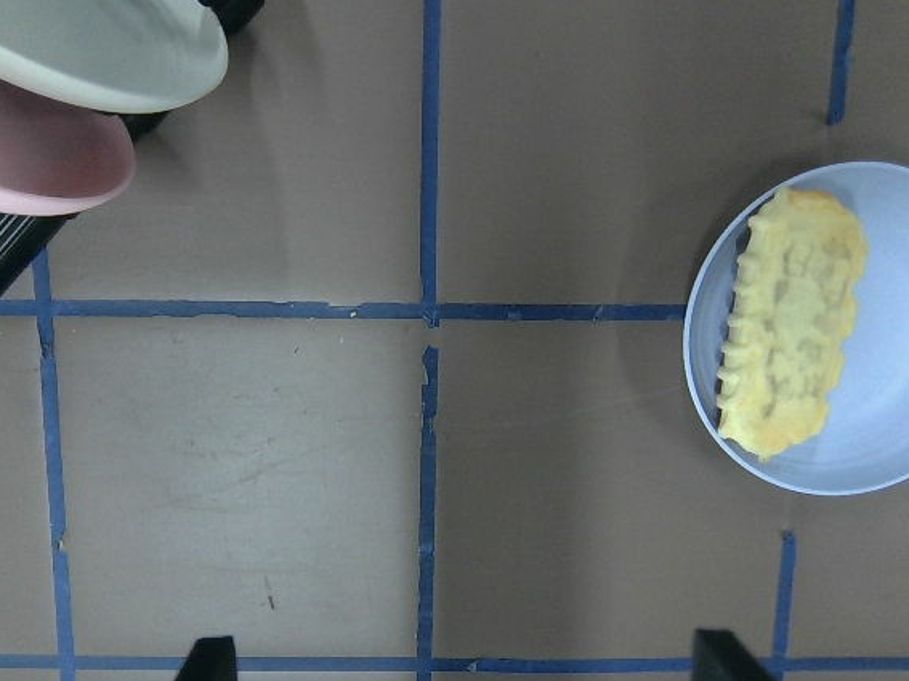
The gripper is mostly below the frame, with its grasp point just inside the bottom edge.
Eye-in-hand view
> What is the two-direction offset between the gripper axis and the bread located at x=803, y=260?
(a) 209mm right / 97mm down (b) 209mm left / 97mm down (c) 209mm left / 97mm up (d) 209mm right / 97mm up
d
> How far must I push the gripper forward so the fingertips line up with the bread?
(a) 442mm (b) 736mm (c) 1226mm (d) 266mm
d
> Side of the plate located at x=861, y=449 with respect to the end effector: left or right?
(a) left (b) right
b
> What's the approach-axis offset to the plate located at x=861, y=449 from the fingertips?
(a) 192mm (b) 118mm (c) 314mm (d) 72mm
c
